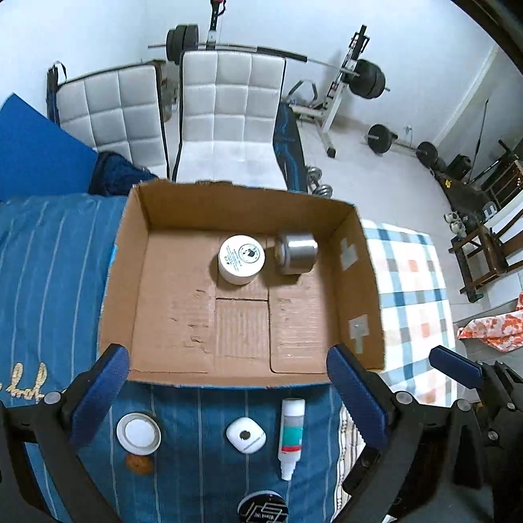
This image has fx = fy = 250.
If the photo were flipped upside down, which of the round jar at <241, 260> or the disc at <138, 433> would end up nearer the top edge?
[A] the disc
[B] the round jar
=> A
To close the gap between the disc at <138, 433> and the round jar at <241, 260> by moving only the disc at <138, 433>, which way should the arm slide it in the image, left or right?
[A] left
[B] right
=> B
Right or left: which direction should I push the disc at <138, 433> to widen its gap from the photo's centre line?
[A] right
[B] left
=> B
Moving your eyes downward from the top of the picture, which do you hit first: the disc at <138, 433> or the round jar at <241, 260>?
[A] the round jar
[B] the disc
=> A
